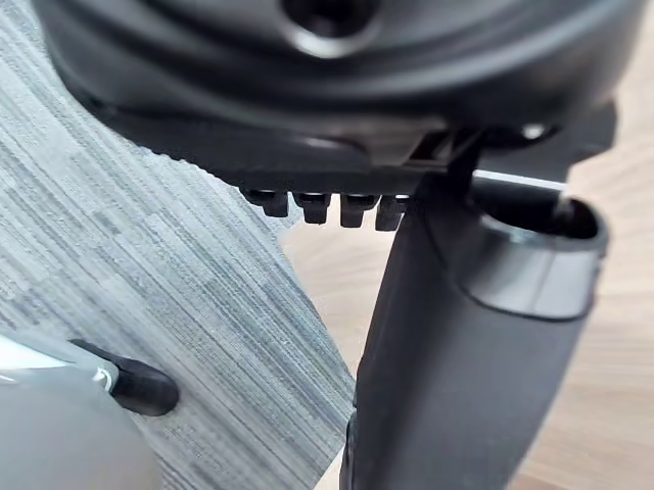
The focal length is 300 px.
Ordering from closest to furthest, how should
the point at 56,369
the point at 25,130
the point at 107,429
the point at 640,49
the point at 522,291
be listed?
the point at 522,291, the point at 640,49, the point at 107,429, the point at 56,369, the point at 25,130

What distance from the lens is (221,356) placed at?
583mm

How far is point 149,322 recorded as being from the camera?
538 millimetres

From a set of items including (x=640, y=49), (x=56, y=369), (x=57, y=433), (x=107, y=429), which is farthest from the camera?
(x=56, y=369)

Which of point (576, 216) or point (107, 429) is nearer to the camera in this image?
point (576, 216)

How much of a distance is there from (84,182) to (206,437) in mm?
498

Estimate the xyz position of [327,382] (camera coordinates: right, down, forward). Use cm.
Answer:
(-2.9, 26.9, 67.3)

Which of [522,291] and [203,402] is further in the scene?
[203,402]

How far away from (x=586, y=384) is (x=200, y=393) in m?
0.568

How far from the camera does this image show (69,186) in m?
0.515

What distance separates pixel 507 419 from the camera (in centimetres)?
4.7

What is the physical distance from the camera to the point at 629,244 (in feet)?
0.638

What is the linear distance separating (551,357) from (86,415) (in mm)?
273

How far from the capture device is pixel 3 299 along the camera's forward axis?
452 millimetres

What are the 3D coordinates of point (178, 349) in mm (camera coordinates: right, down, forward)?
(-293, 161, 551)

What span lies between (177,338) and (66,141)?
0.391 m

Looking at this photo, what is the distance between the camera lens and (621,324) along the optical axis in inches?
8.66

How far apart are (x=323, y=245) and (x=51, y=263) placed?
438 mm

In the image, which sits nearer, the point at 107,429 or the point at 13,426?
the point at 13,426

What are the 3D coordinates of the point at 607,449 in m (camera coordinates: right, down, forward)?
(0.246, 0.174, 0.276)

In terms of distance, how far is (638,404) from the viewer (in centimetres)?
23.6

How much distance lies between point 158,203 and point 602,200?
64.1 cm

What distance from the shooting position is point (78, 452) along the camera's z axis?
17.8cm
